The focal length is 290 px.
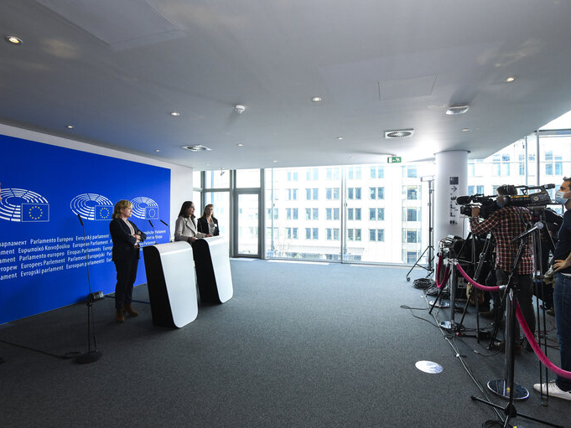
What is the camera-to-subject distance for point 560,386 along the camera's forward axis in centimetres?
226

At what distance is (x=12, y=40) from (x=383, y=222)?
7948mm

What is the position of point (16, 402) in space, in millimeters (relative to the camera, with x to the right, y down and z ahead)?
(-2069, 1452, 2285)

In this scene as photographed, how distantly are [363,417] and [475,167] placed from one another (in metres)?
6.89

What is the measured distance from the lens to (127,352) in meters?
3.09

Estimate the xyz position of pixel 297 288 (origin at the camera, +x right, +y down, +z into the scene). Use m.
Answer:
(0.23, 1.46, 5.71)

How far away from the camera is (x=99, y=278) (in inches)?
214

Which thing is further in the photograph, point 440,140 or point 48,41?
point 440,140

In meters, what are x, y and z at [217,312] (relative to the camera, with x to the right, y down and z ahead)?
(-1.00, 1.47, 4.34)

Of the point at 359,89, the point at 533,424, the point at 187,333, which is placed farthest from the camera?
the point at 187,333

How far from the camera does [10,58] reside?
246 cm

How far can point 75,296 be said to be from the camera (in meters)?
4.99

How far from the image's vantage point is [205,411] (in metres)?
2.14

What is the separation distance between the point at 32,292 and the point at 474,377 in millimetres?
5689

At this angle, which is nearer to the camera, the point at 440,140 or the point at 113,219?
the point at 113,219

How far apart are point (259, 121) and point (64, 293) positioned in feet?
13.8

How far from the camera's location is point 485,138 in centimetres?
499

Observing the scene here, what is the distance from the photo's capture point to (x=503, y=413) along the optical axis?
2.03m

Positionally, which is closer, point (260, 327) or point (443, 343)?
point (443, 343)

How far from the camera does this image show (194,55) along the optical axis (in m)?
2.42

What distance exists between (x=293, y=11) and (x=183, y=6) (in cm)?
70

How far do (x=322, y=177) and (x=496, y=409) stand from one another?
7.23 meters

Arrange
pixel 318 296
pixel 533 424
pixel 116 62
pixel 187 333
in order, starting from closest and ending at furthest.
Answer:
1. pixel 533 424
2. pixel 116 62
3. pixel 187 333
4. pixel 318 296
